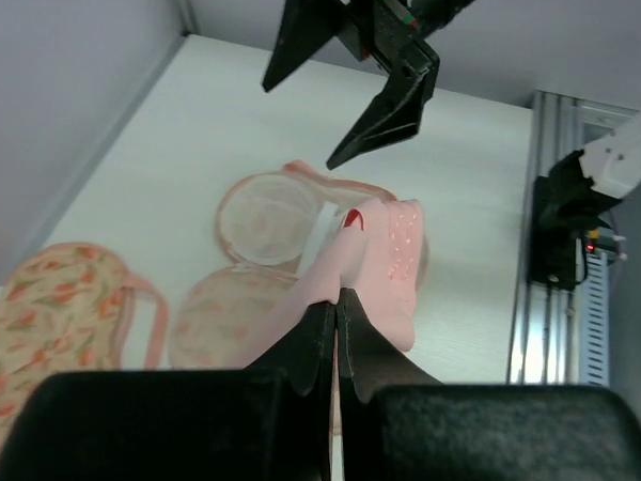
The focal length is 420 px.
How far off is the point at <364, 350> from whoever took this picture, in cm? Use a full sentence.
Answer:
In camera coordinates, the point at <364, 350> has a depth of 9.0 cm.
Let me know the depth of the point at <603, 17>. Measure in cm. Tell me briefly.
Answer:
The depth of the point at <603, 17> is 65.4 cm.
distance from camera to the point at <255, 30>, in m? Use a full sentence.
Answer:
The distance from the camera to the point at <255, 30> is 0.873 m.
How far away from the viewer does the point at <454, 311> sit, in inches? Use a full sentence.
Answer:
In this image, the depth of the point at <454, 311> is roughly 23.2 in.
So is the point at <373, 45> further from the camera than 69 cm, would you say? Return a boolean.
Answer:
False
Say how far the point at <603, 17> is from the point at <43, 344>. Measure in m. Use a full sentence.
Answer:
The segment joining the point at <603, 17> and the point at <43, 344> has a length of 0.964 m.
